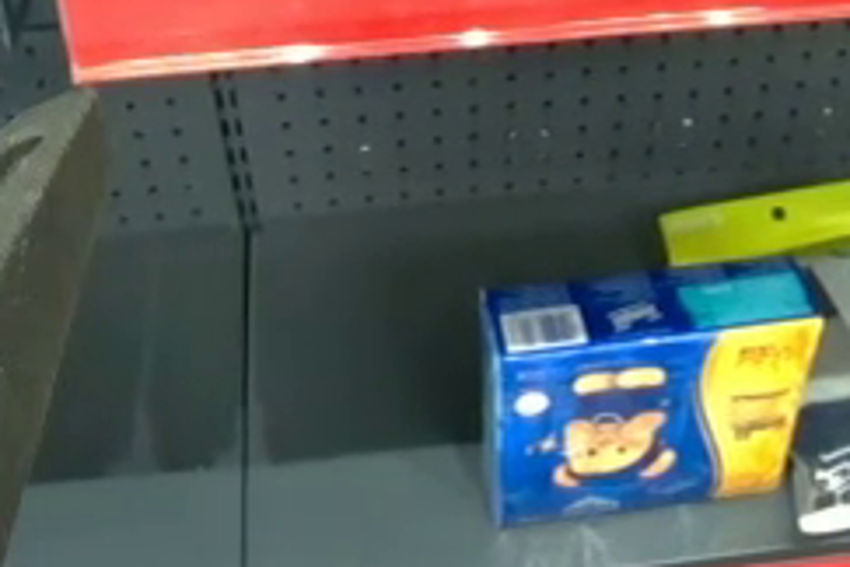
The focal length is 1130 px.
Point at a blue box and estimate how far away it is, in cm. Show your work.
Pixel: (648, 362)
Opposite edges: (488, 408), (805, 372)
Size in pixels = sqrt((805 - 488)^2 + (408 - 372)^2) = 319 px
True size: about 16.2 cm
Distance = focal length * true size / size in pixels = 1130 * 16.2 / 319 = 57.4 cm
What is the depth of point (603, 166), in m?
0.808
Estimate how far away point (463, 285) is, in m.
0.752
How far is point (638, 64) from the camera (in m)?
0.753
